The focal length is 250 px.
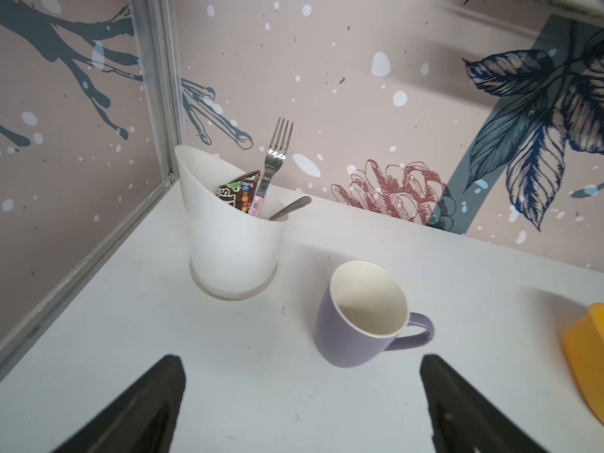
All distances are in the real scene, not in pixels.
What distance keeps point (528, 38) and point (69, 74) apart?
1.934 feet

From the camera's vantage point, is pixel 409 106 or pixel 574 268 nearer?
pixel 409 106

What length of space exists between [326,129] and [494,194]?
34.7 cm

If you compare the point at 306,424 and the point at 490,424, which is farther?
the point at 306,424

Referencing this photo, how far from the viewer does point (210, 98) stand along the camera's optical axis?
440 mm

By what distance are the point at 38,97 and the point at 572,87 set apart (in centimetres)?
69.1

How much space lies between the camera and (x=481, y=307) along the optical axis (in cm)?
40.5

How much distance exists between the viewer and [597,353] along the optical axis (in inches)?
12.50

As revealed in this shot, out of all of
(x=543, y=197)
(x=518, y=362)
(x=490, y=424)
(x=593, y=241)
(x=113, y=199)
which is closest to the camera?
(x=490, y=424)

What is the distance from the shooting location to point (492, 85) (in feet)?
1.256

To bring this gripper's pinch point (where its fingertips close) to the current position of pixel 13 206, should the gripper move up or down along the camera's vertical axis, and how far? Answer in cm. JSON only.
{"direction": "up", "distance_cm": 6.9}

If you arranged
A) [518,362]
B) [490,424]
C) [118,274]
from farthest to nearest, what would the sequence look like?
[518,362] > [118,274] > [490,424]

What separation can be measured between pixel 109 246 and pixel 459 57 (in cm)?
59.5

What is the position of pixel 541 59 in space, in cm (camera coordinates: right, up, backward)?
(34.3, 22.4, -35.5)

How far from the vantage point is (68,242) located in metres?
0.341

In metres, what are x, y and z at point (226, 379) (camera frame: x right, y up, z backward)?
(-0.079, -0.150, -0.269)

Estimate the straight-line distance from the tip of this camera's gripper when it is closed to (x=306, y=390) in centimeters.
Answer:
21.4

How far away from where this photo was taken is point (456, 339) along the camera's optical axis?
354 millimetres

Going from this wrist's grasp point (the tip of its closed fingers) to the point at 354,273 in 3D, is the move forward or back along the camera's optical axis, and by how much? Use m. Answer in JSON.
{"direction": "forward", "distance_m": 0.185}

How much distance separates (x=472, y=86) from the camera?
387 millimetres

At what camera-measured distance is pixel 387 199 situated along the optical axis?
516 mm

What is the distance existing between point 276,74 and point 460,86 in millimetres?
291

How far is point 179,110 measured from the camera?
0.449 m

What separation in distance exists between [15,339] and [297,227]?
36.0cm

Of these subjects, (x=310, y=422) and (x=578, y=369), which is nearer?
(x=310, y=422)

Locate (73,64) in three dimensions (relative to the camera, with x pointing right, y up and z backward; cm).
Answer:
(-26.5, 17.5, -29.3)

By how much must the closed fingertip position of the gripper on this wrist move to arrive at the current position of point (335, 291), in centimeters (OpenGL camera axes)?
(3.5, -1.7, -18.1)
